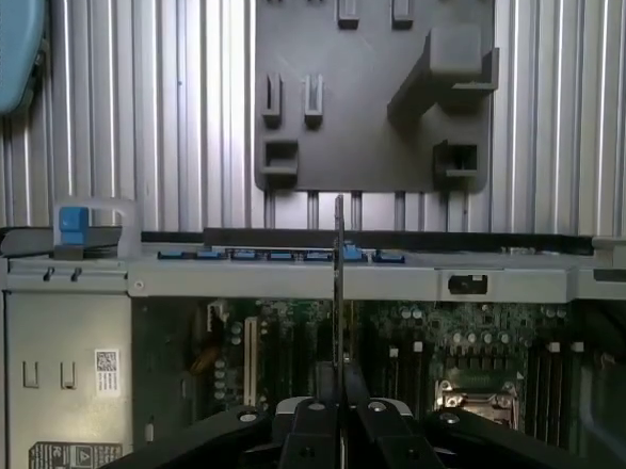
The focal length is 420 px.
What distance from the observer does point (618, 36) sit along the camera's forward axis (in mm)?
386

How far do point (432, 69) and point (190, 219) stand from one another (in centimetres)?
24.0

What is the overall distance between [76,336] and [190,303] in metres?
0.110

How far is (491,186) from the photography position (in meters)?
0.384

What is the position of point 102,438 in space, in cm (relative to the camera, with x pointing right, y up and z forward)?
(-11.1, -10.8, 21.5)

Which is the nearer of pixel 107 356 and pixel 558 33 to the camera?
pixel 107 356

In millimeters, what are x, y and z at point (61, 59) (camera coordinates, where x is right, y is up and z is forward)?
(-227, 158, 374)

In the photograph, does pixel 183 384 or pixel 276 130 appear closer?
pixel 183 384

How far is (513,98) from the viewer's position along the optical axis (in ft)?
1.258

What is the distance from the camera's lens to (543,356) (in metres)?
0.363

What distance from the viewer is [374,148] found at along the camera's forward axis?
14.71 inches

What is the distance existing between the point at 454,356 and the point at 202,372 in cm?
21.3

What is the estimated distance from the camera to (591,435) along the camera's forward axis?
354 millimetres

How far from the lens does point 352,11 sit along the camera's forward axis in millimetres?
362

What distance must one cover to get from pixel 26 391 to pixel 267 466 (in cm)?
18.6

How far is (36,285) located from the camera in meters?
0.210

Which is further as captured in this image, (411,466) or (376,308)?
(376,308)
